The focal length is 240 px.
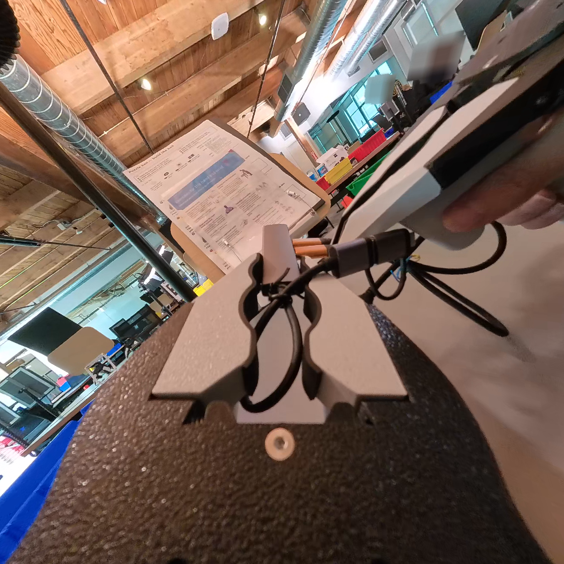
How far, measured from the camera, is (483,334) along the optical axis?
16.5cm

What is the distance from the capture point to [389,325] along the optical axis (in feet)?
0.281

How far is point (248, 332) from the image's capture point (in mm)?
82

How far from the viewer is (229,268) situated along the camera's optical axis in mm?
506

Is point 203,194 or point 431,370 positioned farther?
point 203,194

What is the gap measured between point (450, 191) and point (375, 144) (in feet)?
7.985

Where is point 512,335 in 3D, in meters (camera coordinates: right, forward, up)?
(0.149, 0.153, -0.035)

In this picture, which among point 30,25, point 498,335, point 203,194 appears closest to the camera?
point 498,335

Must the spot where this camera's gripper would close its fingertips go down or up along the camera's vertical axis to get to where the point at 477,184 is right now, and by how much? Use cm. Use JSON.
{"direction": "up", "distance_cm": 3.2}

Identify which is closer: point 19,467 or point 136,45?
point 136,45

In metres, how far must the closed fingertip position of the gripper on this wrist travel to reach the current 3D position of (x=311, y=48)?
5.598

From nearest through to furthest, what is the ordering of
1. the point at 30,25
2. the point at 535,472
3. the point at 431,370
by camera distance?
the point at 431,370 < the point at 535,472 < the point at 30,25

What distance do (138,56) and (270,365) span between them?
389.0 cm

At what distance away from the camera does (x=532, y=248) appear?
0.198 metres

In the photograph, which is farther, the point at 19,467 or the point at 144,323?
the point at 19,467

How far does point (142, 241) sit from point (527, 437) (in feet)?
3.220

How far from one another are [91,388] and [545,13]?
259.6cm

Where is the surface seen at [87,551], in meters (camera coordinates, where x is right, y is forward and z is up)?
(-0.031, 0.037, -0.042)

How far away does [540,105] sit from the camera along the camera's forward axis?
84 millimetres

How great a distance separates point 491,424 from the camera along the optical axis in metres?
0.124

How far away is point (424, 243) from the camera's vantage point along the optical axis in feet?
1.052

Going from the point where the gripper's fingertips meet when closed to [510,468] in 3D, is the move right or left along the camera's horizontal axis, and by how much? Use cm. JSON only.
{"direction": "right", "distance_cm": 10.4}

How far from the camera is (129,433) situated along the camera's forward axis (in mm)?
55

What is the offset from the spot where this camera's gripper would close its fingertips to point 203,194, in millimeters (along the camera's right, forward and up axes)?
(-191, 420, 198)

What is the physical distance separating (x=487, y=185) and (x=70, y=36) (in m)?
3.949

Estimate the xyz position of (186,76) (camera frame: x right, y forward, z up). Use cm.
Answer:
(-155.4, 385.8, 334.6)

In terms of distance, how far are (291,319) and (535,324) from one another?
0.161 meters
